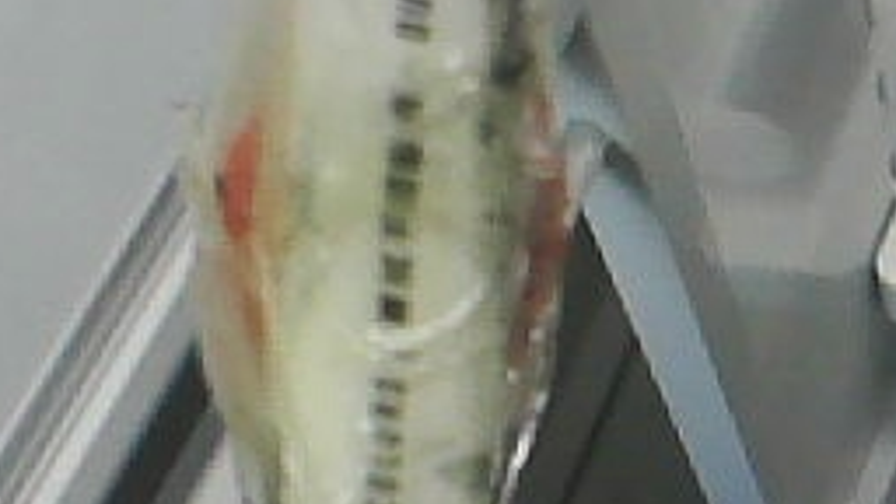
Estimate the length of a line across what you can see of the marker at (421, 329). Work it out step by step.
Actual span ≈ 2.1 cm
Edge pixels: (204, 329), (554, 329)
Span in pixels = 554 - 204 = 350 px
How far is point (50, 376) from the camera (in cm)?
21.8
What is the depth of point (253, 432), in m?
0.099
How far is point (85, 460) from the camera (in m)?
0.222
